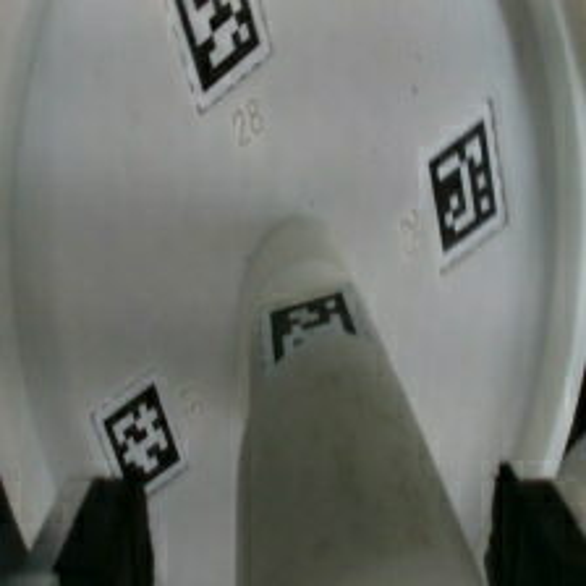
(1) Pixel (247, 137) — depth in cm? Digits only.
Solution: 13.4
(2) Pixel (119, 286) — depth in cm? Digits only.
Solution: 13.9
(3) Pixel (192, 506) — depth in cm? Digits only.
Solution: 15.9
(4) Pixel (273, 150) — depth in cm? Digits only.
Solution: 13.6
